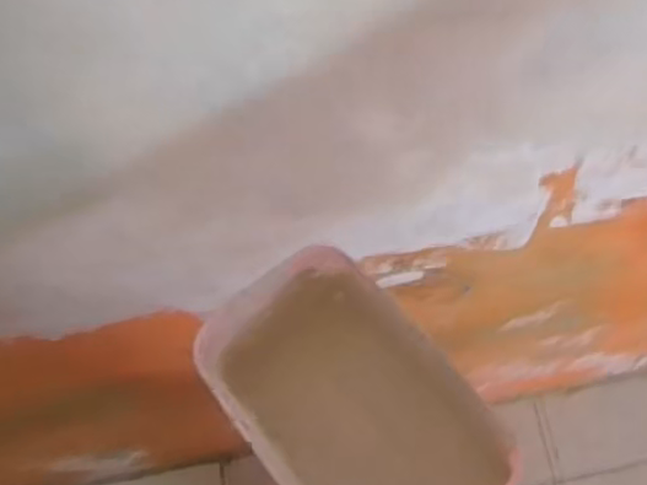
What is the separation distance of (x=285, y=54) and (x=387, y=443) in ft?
0.86

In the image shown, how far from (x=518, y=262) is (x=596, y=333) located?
37.4 centimetres

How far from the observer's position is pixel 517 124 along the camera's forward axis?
616 mm

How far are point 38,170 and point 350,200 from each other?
0.804 ft

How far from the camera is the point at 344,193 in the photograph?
2.268 ft

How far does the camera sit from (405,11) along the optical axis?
0.50m

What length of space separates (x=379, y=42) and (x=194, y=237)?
283 mm

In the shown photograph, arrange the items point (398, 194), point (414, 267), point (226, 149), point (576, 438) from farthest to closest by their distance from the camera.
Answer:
point (576, 438) > point (414, 267) > point (398, 194) > point (226, 149)

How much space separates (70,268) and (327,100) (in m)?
0.31

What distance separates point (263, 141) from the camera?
0.61m

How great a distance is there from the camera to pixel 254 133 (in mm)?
605

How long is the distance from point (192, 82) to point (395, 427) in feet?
0.87

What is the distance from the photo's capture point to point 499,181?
0.71 m

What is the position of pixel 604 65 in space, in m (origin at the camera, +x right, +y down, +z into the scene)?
(0.209, -0.133, 0.567)

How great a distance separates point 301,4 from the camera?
19.55 inches

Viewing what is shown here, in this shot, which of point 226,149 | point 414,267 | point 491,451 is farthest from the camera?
point 414,267

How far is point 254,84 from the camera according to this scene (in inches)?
21.95

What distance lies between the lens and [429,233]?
784mm

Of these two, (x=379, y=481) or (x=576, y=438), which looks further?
(x=576, y=438)

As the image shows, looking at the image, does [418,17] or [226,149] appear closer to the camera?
[418,17]

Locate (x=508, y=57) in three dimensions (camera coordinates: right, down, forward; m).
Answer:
(0.130, -0.130, 0.544)

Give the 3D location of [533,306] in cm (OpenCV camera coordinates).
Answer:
(28.5, 8.6, 103.7)

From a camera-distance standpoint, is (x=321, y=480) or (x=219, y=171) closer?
(x=321, y=480)
